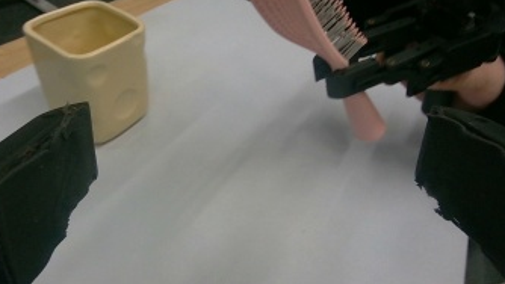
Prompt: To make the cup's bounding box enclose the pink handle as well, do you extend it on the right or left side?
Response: Right.

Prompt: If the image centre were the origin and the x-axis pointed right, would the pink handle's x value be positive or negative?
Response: Positive.

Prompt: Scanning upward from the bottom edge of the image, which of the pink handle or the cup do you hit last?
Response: The cup.

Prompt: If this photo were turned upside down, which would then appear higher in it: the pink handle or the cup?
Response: The pink handle.

